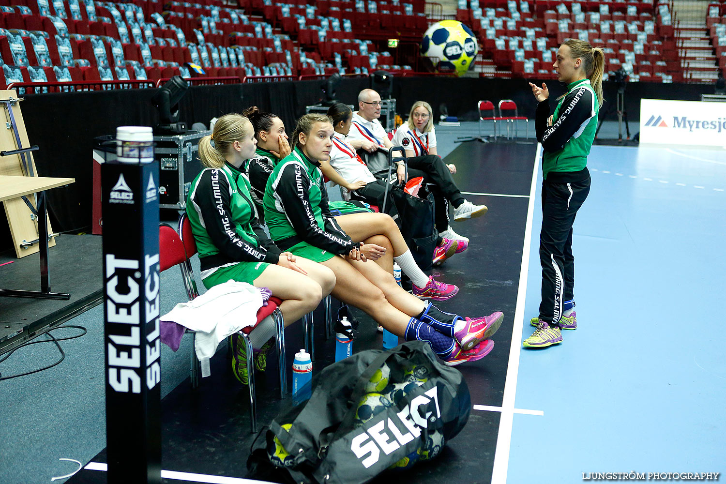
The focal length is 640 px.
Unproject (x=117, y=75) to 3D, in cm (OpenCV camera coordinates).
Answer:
(-324, -219, 841)

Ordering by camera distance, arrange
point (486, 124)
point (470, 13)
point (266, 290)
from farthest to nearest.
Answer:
point (470, 13) > point (486, 124) > point (266, 290)

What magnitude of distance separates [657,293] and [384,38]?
16.9m

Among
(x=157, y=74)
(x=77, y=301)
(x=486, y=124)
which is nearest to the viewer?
(x=77, y=301)

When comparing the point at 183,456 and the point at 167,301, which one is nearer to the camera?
the point at 183,456

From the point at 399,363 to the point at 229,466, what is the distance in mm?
766

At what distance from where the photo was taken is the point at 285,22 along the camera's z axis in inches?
675

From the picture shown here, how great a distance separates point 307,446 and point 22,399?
152 centimetres

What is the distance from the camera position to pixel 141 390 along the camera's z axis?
6.27 ft

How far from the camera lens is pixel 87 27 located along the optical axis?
30.5 feet

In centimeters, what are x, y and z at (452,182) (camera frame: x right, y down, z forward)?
(75, -50, 534)

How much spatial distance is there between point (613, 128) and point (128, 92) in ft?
45.1

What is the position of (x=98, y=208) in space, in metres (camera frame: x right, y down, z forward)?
(-2.30, -0.29, 5.55)

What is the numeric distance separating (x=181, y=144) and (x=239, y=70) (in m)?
5.91

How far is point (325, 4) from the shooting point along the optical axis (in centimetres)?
1905

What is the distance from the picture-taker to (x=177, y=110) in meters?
6.54

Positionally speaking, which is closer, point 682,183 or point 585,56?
point 585,56

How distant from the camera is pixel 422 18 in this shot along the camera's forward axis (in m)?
21.0

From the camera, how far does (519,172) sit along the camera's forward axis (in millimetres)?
9914

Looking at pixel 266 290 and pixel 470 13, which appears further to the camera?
pixel 470 13

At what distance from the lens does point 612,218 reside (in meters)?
6.94

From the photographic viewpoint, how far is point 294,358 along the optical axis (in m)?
3.29

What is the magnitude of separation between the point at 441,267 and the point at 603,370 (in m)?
1.93
